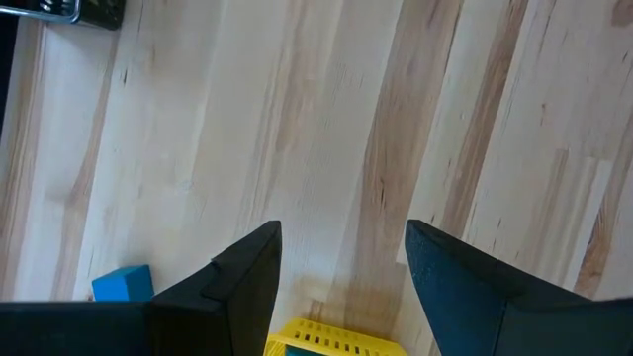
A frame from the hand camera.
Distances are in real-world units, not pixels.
- Say how far the spot at x=610, y=228 is from the spot at x=446, y=101.
- 15cm
- What's the z-distance of the spot at x=313, y=50 from the camera?
- 25cm
- From this vantage point, how far off is the spot at x=557, y=326?
- 5cm
- which is nearer, the spot at x=251, y=242 or the spot at x=446, y=101
- The spot at x=251, y=242
- How far from the camera would you say the spot at x=610, y=228 is?
- 23cm
- what is distance of the spot at x=1, y=179 to the camera
- 29cm
